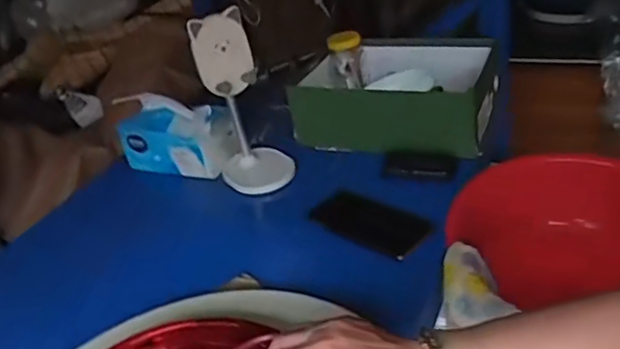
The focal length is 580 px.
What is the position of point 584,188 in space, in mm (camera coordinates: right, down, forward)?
(374, 20, 763)

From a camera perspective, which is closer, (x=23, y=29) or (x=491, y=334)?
(x=491, y=334)

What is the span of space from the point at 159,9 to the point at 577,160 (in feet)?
3.127

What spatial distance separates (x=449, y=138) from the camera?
33.58 inches

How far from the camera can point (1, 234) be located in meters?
1.206

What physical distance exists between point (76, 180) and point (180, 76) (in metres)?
0.288

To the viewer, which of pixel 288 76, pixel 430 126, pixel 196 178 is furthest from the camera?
pixel 288 76

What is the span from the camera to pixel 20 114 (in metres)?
1.443

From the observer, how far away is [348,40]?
1020 millimetres

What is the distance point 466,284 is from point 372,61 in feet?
1.771

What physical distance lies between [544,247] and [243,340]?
46.5 cm

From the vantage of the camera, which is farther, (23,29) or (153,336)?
(23,29)

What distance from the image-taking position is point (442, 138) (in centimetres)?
85.8

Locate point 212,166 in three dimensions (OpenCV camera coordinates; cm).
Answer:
(-14.8, -1.3, 92.1)

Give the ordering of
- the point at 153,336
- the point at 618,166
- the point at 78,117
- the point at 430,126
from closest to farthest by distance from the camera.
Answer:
the point at 153,336
the point at 618,166
the point at 430,126
the point at 78,117

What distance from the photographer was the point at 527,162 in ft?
2.512

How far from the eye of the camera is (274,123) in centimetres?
102.2

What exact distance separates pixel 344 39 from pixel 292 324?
22.32 inches

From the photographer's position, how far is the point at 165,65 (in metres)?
1.179

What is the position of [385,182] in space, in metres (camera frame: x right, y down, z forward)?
(0.108, 0.011, 0.818)

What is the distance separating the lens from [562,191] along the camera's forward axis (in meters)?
0.769

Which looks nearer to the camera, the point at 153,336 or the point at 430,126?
the point at 153,336

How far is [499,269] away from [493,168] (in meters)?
0.148
